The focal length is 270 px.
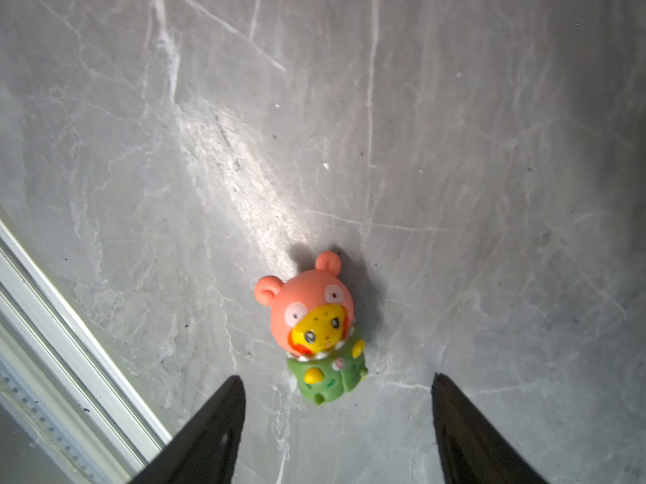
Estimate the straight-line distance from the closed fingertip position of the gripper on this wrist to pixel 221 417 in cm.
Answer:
3.6

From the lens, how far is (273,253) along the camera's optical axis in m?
0.159

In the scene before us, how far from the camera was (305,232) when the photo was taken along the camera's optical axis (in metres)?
0.151

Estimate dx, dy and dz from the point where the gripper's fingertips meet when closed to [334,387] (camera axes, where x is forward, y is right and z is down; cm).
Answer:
(3.5, 0.1, 1.7)

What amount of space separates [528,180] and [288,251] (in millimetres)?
124

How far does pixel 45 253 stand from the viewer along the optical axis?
0.641 feet

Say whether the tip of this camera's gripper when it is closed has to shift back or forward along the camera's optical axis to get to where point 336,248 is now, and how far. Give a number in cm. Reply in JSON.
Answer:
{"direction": "forward", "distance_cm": 5.4}

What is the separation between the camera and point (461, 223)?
0.132 meters

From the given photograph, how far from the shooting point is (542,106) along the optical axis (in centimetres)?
11.1

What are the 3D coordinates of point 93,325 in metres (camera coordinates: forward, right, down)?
(0.207, -0.165, 0.056)

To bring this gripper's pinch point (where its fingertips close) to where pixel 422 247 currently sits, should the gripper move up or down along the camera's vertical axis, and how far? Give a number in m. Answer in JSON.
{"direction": "up", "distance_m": 0.045}

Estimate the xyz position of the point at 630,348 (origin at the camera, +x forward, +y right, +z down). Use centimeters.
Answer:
(13.2, 15.8, 5.1)

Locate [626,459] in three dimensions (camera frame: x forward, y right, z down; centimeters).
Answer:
(15.0, 17.5, 11.7)

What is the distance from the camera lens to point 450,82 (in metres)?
0.116

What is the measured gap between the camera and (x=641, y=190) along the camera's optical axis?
0.112 metres

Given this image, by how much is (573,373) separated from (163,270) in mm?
245

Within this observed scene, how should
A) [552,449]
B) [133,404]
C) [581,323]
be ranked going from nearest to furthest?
[581,323]
[552,449]
[133,404]

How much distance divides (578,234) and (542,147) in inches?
1.74

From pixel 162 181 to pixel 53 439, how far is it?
258 mm

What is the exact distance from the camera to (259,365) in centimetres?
18.5

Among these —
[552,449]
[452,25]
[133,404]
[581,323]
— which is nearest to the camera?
[452,25]

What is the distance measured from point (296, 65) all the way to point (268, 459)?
0.807ft

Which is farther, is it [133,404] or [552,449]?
[133,404]

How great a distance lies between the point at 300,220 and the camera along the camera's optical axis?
0.149 metres

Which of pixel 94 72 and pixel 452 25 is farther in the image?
pixel 94 72

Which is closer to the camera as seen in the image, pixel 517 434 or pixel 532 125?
pixel 532 125
